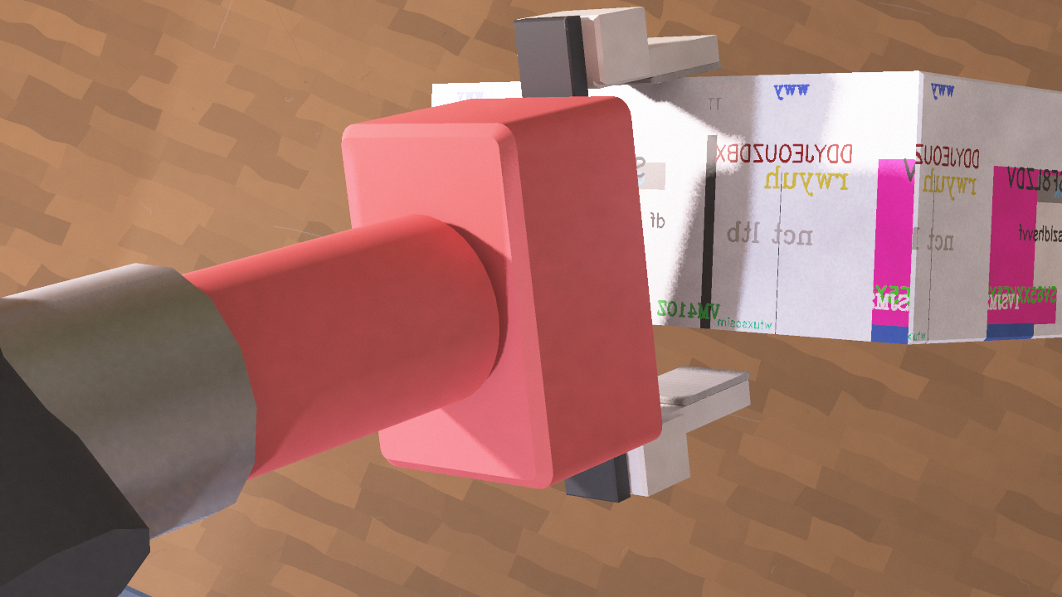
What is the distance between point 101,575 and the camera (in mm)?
367

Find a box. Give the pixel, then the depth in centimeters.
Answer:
[846, 203], 48.7 centimeters

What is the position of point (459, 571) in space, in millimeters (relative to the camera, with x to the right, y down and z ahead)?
(-52, 197, 1448)

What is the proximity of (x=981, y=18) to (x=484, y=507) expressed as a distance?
1.778 feet

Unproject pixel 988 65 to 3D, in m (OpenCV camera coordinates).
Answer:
(0.353, -0.180, 1.548)

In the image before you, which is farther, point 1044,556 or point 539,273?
point 1044,556

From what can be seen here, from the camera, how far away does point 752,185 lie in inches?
19.90

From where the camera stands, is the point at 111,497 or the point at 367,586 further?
the point at 367,586

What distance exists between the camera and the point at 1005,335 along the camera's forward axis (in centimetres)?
50.9

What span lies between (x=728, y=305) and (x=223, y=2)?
3.663 feet

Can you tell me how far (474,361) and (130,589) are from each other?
17.21 inches

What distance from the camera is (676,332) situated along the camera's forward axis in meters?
1.494

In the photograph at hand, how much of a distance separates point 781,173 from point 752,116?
0.017 meters

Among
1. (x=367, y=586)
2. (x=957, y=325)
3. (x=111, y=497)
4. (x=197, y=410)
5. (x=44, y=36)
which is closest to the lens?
(x=111, y=497)

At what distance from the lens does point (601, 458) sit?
477 mm

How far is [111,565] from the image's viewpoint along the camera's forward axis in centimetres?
36.6

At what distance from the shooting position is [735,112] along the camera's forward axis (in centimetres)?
50.9

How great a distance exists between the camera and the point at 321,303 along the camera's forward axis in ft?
1.381
